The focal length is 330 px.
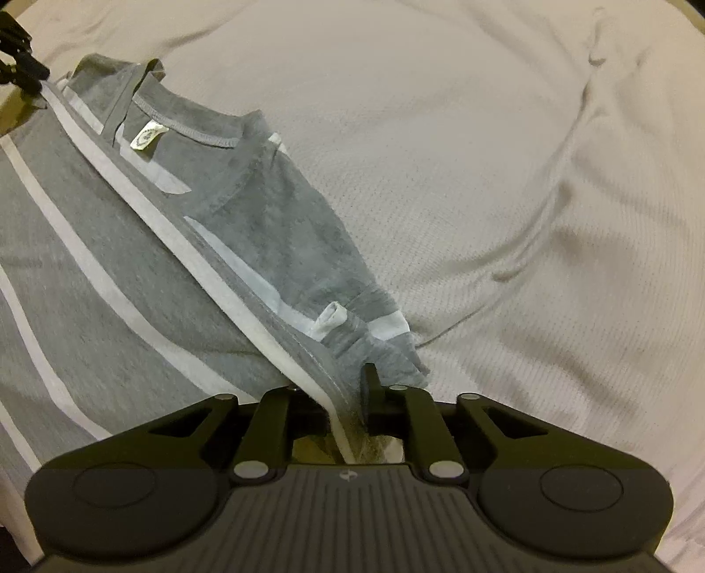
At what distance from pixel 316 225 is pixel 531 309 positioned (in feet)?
0.389

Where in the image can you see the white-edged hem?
(176, 238)

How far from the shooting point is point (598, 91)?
0.526ft

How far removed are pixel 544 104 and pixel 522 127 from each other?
0.122 feet

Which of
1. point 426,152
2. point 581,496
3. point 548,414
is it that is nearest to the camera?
point 581,496

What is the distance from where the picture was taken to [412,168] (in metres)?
0.170

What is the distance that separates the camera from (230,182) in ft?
0.525

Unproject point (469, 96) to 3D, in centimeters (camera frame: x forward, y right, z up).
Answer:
(18.0, 7.7, 13.8)

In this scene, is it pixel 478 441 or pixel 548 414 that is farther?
pixel 548 414

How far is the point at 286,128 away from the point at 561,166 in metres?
0.171

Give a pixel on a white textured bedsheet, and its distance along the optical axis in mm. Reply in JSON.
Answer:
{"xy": [529, 176], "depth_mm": 164}

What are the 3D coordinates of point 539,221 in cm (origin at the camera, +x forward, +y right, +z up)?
(15.8, 10.2, 4.5)

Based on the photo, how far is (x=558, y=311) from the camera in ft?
0.479

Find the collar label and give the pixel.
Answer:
[148, 137]

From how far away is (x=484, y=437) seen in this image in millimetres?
66

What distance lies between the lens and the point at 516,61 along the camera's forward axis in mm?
183

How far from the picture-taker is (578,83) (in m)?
0.171

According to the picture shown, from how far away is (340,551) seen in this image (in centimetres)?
3.7

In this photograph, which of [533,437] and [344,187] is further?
[344,187]

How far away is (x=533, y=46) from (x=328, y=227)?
24.5 cm
